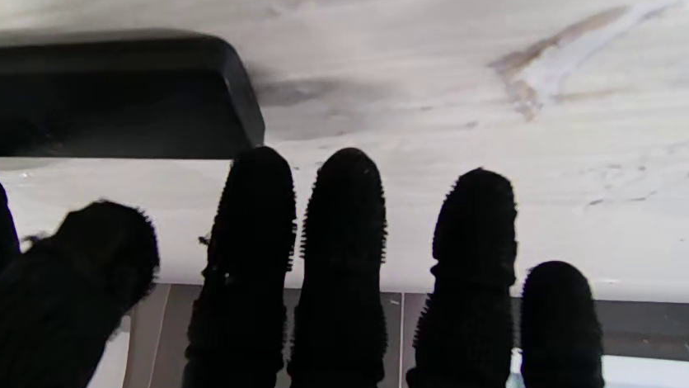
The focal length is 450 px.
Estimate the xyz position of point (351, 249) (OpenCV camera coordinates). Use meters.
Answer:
(0.001, 0.012, 0.098)

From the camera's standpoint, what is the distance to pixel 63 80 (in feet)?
0.336

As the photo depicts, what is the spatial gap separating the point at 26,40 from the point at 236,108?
0.051m

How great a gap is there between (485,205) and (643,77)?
4.6 cm

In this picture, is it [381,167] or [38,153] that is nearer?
[38,153]

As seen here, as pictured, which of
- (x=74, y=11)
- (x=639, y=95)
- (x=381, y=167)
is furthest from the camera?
(x=381, y=167)

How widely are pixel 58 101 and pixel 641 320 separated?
22.26 inches

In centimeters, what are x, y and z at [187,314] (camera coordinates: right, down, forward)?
(-21.4, 16.4, 58.6)

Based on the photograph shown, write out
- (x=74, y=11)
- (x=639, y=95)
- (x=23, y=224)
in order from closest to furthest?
(x=74, y=11) → (x=639, y=95) → (x=23, y=224)

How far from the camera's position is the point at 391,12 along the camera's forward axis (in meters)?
0.092

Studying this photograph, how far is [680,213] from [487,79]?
136mm

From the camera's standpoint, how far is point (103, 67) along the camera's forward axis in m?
0.100

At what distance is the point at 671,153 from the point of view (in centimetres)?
14.4

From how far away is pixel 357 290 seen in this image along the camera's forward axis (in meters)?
0.099

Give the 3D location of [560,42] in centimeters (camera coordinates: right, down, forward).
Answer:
(4.4, -3.1, 9.9)

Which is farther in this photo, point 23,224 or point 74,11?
point 23,224

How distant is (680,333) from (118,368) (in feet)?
2.234

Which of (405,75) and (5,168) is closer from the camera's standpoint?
(405,75)

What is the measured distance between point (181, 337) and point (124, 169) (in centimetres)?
46.9

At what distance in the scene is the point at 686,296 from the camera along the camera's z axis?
14.96 inches

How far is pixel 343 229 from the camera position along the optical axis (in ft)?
0.320

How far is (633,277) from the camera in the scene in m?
0.317

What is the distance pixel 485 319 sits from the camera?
0.335 ft
